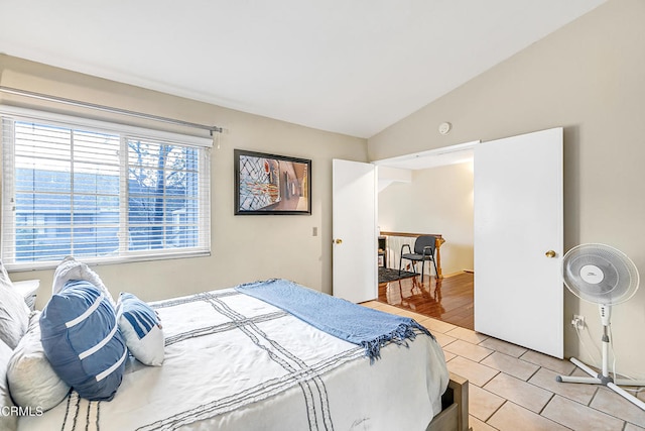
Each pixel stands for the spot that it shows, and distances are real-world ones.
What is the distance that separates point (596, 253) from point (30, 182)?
4171 mm

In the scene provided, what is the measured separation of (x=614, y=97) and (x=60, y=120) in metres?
4.21

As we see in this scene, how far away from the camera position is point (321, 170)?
12.9 feet

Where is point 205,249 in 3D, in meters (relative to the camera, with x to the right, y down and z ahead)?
(-1.17, 0.34, 3.00)

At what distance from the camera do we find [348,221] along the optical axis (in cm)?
404

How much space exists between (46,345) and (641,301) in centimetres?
342

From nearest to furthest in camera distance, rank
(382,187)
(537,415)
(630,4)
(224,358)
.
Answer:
(224,358) → (537,415) → (630,4) → (382,187)

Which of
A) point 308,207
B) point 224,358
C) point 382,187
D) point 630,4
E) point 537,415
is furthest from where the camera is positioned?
point 382,187

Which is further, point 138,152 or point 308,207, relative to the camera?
point 308,207

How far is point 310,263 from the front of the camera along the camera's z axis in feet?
12.5

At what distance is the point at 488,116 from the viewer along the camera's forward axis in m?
3.03

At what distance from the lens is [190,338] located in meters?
1.48

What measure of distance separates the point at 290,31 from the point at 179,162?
1.56 m

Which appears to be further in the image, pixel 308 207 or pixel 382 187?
pixel 382 187

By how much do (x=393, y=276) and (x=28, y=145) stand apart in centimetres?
528

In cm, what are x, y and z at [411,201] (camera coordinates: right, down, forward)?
(219, -35, 738)

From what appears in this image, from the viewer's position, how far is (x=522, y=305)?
8.93ft

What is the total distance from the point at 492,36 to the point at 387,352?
2.67m

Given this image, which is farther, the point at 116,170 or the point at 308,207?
the point at 308,207

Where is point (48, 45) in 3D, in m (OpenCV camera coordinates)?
(-1.90, -1.18, 2.10)

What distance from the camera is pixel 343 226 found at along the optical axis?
399cm

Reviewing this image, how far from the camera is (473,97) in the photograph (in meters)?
3.14

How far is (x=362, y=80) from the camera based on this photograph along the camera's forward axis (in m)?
2.96
